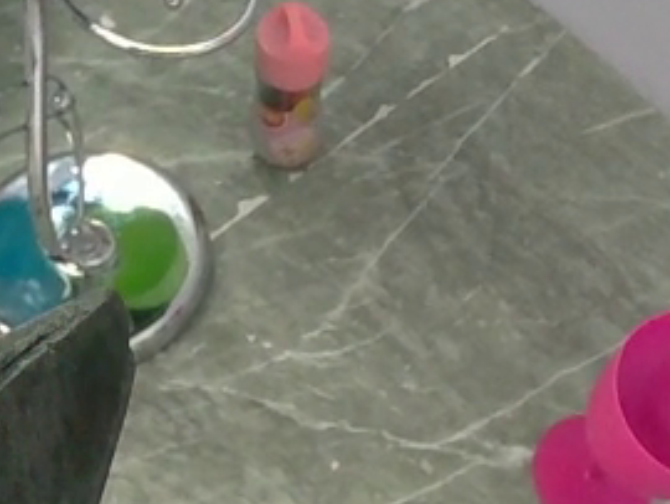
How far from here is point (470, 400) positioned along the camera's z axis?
60.2 centimetres

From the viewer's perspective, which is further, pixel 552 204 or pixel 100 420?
pixel 552 204

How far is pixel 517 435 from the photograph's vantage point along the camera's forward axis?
0.595 meters

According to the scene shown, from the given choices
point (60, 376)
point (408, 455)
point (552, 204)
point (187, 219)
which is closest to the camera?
point (60, 376)

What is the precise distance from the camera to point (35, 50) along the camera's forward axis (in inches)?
18.11

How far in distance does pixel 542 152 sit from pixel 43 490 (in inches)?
23.71

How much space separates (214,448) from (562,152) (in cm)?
31.4

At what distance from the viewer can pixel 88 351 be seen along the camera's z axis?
0.437 feet

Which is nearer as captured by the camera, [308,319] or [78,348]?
[78,348]

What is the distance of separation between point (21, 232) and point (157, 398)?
132 millimetres

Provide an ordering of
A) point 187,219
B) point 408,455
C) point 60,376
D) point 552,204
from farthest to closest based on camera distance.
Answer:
1. point 552,204
2. point 187,219
3. point 408,455
4. point 60,376

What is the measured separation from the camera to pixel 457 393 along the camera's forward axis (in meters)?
0.604

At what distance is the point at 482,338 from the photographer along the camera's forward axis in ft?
2.035

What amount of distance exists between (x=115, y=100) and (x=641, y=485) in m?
0.427

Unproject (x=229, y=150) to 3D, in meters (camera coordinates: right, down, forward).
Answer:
(-0.070, -0.069, 0.667)

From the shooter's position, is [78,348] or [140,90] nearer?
[78,348]

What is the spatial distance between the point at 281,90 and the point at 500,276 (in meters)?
0.189

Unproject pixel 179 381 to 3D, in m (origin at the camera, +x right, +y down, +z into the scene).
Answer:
(-0.090, 0.076, 0.597)

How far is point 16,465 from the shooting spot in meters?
0.112

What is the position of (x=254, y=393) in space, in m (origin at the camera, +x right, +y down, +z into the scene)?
(-0.047, 0.084, 0.596)

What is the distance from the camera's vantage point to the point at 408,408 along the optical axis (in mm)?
598

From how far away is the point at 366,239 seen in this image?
646mm

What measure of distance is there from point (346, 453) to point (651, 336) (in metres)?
0.207
